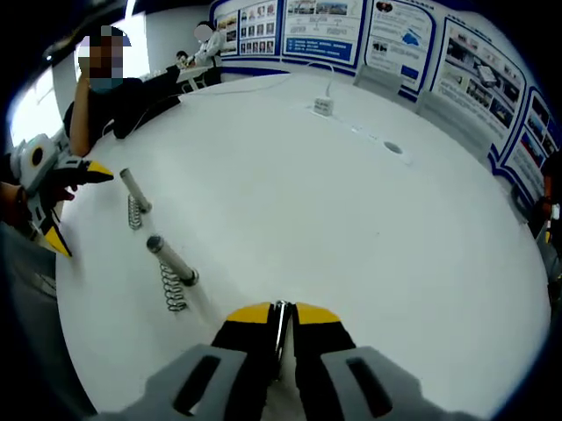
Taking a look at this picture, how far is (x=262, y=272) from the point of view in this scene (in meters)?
0.140

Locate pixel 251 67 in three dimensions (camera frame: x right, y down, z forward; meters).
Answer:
(-0.584, -2.636, 2.473)

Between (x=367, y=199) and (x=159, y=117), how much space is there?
1.717 feet

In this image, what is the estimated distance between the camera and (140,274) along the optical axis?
0.126 m

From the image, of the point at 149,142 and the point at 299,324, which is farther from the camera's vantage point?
the point at 149,142

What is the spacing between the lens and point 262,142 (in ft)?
0.857

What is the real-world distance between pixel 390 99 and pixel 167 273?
191.9 centimetres

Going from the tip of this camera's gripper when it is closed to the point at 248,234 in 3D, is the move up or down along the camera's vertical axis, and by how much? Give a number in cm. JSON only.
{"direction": "up", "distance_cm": 4.5}

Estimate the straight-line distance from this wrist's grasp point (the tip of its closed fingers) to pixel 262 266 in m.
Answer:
0.035

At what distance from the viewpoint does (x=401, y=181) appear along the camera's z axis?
0.750ft

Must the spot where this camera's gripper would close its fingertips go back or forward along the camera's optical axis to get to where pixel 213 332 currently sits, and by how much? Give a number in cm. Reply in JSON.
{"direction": "back", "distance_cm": 1.9}

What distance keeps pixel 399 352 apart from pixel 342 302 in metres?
0.072

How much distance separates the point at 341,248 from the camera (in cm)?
15.7

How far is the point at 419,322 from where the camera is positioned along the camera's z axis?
0.364 feet

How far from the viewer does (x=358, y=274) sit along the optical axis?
14.2 centimetres

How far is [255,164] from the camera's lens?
0.225 meters

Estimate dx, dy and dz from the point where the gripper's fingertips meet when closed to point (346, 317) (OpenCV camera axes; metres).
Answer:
(0.043, 0.015, -0.006)

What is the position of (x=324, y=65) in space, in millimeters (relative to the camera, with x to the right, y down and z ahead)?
(497, -1877, 1694)

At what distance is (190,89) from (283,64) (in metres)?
1.423

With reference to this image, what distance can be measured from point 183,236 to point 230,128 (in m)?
0.221

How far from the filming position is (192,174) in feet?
0.690

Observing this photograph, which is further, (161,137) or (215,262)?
(161,137)

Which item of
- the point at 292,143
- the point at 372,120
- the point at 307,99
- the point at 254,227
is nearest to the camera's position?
the point at 254,227

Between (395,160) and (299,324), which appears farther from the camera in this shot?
(395,160)

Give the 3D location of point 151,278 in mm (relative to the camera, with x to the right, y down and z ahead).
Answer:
(-117, 55, 125)

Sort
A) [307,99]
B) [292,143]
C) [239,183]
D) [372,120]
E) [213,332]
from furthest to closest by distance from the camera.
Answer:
[307,99] → [372,120] → [292,143] → [239,183] → [213,332]

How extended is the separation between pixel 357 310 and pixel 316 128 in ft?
0.971
